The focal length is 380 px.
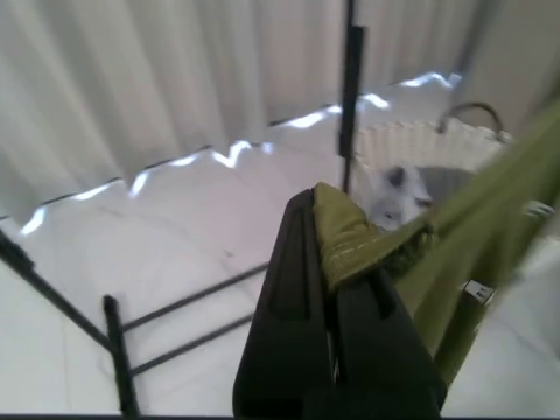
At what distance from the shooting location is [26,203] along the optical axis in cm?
139.4

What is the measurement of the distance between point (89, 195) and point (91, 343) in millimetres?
644

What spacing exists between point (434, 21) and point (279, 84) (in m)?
0.755

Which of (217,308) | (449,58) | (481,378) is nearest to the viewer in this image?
(481,378)

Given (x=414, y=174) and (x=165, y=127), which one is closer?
(x=414, y=174)

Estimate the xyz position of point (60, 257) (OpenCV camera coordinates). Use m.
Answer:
(-0.768, 0.165, 1.318)

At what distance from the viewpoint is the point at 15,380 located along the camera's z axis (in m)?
1.048

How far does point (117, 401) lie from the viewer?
0.993 m

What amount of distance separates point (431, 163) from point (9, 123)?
131.7cm

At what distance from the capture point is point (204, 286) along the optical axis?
47.40 inches

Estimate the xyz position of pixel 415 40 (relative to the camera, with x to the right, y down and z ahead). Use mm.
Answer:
(607, -758, 1671)

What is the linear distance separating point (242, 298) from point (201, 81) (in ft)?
2.529

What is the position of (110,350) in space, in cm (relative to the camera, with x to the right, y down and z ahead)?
(-45.4, 37.7, 100.9)

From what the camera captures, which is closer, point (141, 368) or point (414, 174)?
point (414, 174)

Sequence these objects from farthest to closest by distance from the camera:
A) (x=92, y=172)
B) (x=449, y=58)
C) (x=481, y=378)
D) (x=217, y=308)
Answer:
1. (x=449, y=58)
2. (x=92, y=172)
3. (x=217, y=308)
4. (x=481, y=378)

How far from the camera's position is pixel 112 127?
4.433 ft

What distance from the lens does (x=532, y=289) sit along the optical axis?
112.2 centimetres

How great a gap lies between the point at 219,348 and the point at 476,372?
0.693 m

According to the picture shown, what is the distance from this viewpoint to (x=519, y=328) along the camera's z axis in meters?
1.047

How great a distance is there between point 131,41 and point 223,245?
726 mm

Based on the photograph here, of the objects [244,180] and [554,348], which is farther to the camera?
[244,180]

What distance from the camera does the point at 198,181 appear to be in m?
1.528

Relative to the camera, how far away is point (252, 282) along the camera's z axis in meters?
1.199
